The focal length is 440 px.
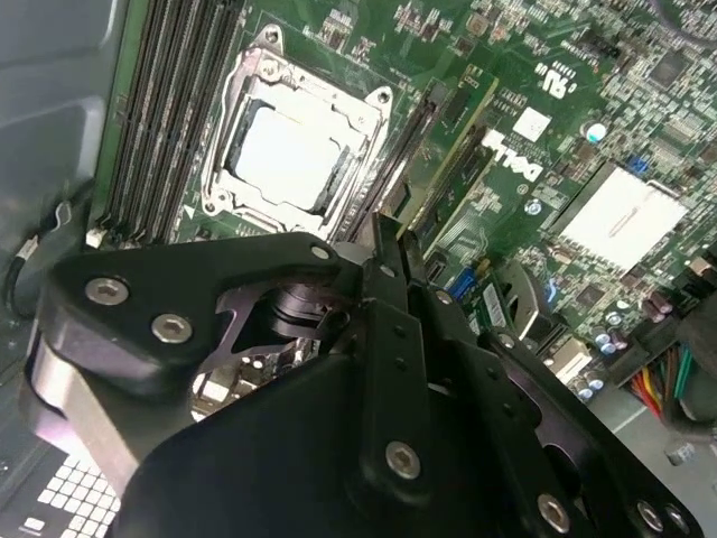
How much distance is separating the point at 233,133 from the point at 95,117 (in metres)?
0.070

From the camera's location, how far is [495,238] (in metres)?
0.236

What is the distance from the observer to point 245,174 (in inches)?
8.80

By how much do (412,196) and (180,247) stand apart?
0.326 ft

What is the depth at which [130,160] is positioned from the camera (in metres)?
0.231

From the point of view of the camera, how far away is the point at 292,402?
0.072 metres

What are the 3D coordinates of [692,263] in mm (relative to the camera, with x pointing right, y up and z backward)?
(178, 1, -232)

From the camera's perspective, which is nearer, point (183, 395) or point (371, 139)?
point (183, 395)

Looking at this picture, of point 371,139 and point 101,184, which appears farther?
point 101,184

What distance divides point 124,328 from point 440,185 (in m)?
0.183

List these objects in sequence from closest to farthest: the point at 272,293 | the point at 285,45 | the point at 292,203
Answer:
the point at 272,293 → the point at 285,45 → the point at 292,203

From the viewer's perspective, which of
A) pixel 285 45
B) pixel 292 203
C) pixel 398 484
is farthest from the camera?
pixel 292 203

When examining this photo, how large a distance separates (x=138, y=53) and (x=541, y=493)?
22.9 centimetres

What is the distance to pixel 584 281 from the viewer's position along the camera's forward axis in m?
0.245

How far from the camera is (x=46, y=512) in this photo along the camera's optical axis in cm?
19.9

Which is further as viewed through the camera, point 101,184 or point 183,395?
point 101,184

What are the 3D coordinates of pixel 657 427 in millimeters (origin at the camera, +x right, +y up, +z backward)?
(163, -88, -238)

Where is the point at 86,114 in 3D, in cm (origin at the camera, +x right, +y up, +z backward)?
(-13.0, 7.3, -21.2)

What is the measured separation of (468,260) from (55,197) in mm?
218

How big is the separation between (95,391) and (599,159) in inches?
8.78

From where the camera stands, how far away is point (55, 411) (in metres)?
0.075

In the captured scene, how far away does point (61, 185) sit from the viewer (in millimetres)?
221

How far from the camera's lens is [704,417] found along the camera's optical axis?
0.207 m
